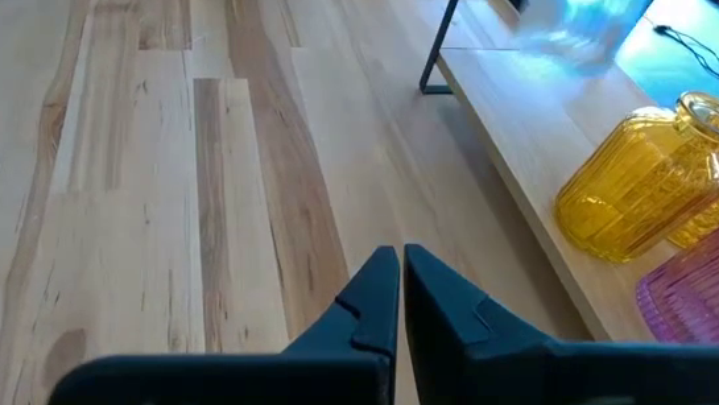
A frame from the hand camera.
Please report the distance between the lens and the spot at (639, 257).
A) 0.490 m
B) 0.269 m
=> B
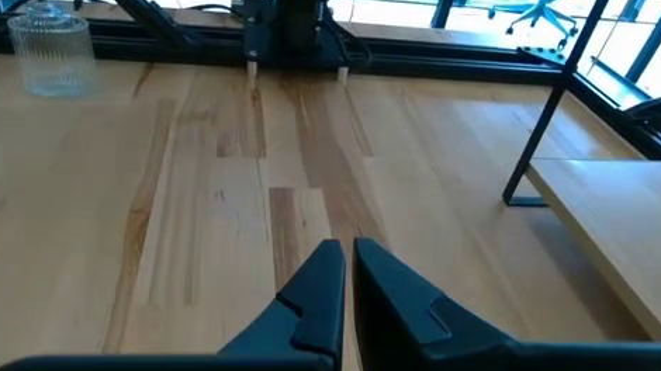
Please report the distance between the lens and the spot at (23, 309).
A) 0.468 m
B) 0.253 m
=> B
